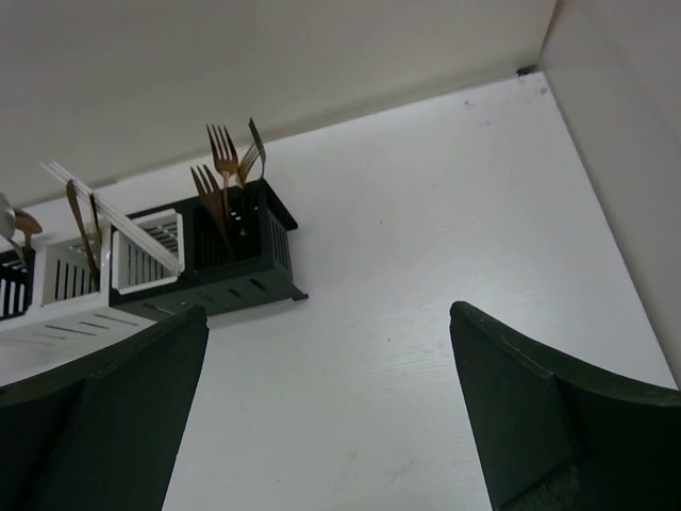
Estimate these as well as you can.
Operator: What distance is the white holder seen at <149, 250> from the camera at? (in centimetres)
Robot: Around 48.2 cm.
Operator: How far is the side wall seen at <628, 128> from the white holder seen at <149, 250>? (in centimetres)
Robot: Around 54.1 cm.
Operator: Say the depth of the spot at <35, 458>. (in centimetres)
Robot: Around 6.6 cm.
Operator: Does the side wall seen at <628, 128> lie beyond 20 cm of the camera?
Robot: Yes.
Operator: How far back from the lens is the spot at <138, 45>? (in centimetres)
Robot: Around 45.6 cm.
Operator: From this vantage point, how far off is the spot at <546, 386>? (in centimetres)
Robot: Around 7.8 cm.
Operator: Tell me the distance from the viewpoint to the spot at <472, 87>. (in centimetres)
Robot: Around 59.3 cm.
